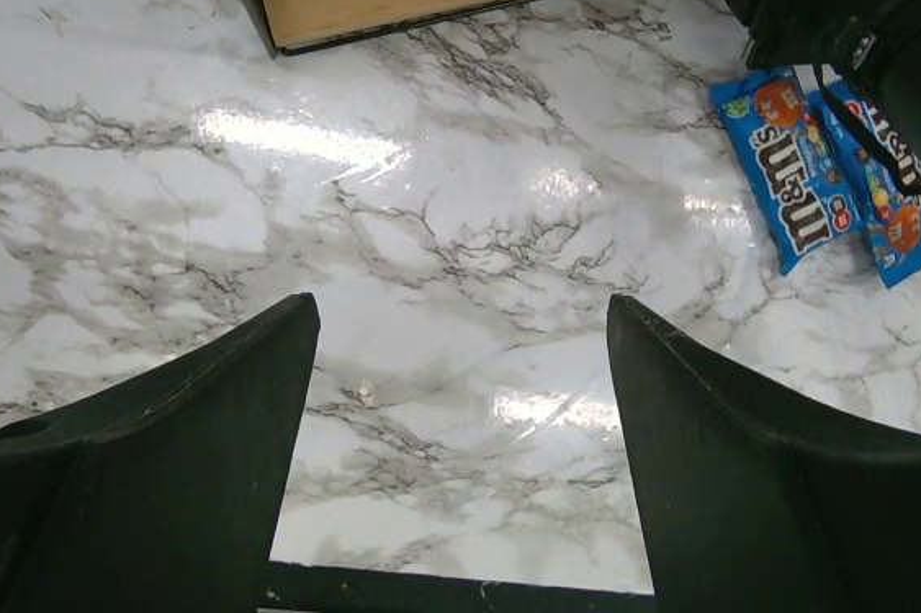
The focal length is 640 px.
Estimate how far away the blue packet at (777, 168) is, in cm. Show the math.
Actual size: about 5.3 cm
Opposite edges: (750, 180), (828, 147)
Size in the image = sqrt((828 - 750)^2 + (180 - 147)^2) = 85 px
Depth = focal length * actual size / size in the image = 640 * 5.3 / 85 = 39.9 cm
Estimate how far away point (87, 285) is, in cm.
34.3
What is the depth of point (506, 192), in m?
0.383
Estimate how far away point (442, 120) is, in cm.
37.5
